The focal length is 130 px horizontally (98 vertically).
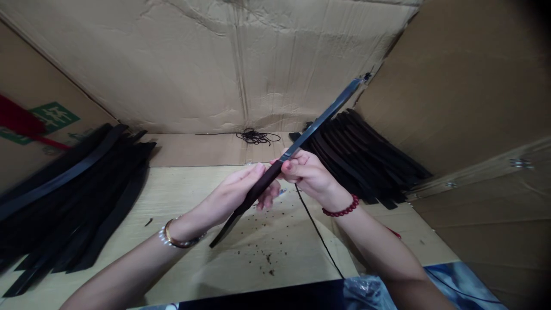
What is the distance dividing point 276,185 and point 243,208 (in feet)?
0.20

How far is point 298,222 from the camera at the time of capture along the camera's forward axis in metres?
0.32

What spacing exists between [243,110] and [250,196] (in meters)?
0.45

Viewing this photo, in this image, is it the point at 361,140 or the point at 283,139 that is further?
the point at 283,139

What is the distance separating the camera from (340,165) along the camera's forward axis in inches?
15.28

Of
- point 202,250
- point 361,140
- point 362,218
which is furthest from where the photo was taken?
point 361,140

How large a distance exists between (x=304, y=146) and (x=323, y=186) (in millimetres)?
341

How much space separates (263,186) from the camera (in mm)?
170

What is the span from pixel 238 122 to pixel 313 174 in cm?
46.7

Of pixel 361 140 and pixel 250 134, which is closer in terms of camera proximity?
pixel 361 140

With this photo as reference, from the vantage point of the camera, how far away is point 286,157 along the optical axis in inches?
6.30

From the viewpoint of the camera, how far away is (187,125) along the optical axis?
546 millimetres

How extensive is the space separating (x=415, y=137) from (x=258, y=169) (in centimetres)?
42.1

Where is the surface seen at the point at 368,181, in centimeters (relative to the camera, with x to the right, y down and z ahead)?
(24.2, 8.8, 34.4)

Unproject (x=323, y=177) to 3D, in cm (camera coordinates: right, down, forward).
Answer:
(6.6, 3.8, 18.1)

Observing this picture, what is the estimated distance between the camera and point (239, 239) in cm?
28.7

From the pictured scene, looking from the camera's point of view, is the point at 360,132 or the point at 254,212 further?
the point at 360,132

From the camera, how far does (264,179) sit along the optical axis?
0.547 ft

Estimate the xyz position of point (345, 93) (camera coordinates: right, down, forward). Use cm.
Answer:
(8.0, -9.4, 15.2)

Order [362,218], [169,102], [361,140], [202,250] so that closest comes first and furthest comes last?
[362,218] < [202,250] < [361,140] < [169,102]

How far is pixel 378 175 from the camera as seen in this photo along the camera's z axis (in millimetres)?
333

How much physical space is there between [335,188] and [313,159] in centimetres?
6.3

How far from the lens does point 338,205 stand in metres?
0.21
